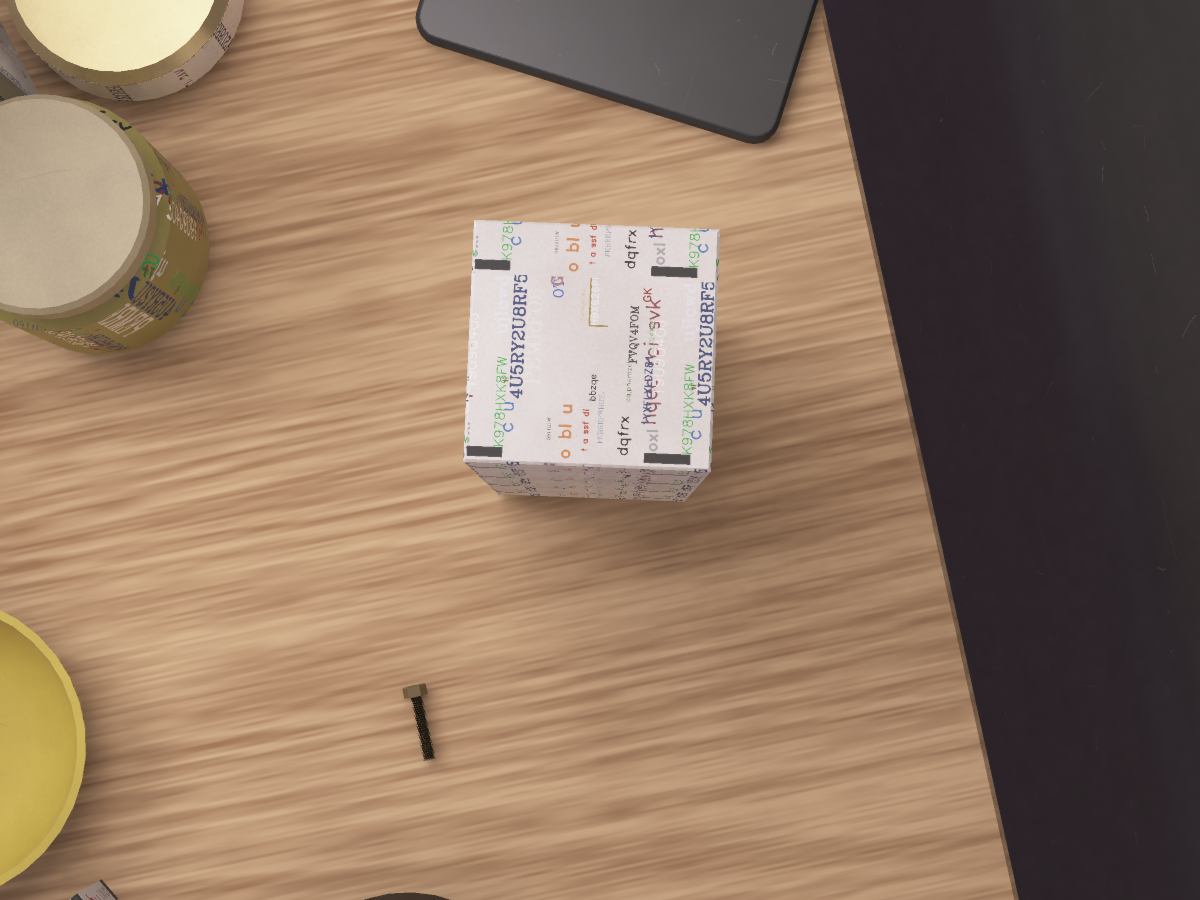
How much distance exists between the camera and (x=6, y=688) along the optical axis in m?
0.804

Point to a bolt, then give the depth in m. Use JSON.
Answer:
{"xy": [420, 717], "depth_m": 0.802}

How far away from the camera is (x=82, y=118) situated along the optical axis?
72.2 centimetres

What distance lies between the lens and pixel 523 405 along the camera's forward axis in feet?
1.995

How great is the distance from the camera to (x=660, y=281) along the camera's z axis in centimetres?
61.0

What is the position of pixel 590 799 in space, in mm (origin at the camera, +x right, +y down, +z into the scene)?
(-4, 130, 805)

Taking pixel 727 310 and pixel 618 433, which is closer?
pixel 618 433

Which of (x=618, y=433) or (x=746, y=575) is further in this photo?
(x=746, y=575)

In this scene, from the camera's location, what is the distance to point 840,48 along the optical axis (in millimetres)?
1312

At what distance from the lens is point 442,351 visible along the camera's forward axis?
0.816 metres

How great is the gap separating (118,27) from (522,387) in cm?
27.4

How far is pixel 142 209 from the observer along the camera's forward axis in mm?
720

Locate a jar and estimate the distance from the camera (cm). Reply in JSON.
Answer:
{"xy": [93, 228], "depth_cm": 71.9}

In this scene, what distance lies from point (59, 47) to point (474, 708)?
0.941ft

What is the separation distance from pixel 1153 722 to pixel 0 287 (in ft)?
1.582

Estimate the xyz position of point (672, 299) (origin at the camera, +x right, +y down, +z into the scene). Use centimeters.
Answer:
(2.0, -4.2, 61.0)

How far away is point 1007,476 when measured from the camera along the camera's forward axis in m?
1.072

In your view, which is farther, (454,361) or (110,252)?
(454,361)
